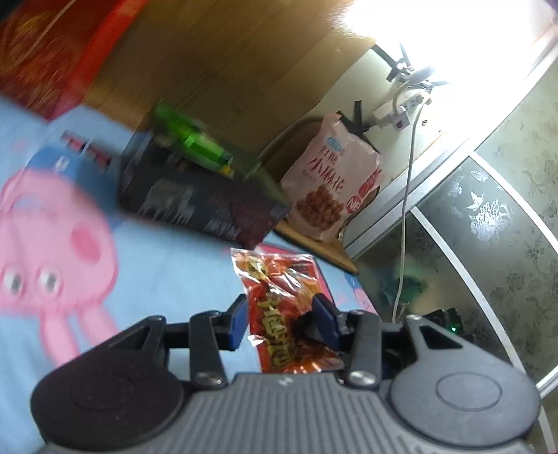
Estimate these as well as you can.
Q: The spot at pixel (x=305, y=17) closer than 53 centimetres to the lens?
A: yes
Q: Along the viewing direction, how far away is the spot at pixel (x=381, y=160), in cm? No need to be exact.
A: Roughly 66 centimetres from the viewpoint.
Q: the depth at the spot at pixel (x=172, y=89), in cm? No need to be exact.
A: Close to 34 centimetres.
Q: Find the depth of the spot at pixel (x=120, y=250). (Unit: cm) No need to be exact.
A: Estimated at 19 centimetres.
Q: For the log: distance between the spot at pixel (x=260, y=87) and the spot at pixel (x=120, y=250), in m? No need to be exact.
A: They're about 0.35 metres apart.
